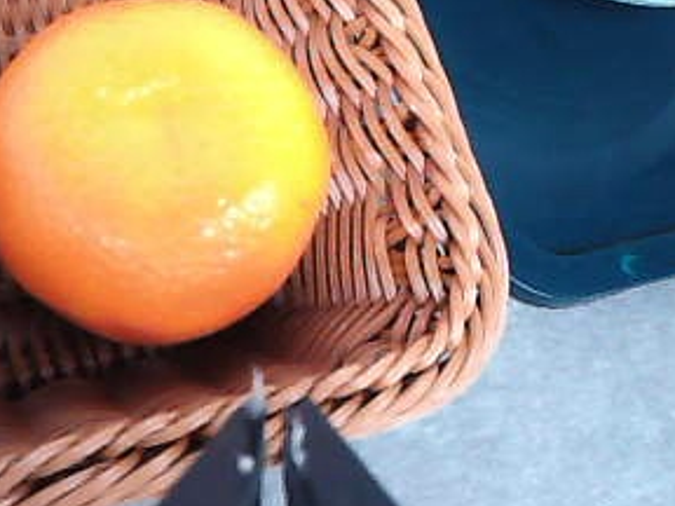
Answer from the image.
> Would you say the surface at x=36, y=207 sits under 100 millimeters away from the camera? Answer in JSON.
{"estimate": false}
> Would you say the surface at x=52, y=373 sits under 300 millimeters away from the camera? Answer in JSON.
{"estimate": true}
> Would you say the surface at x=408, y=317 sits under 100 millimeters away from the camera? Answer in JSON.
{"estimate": false}
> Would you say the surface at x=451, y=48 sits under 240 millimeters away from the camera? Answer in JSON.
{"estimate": false}
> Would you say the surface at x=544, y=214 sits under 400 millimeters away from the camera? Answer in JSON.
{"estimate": true}
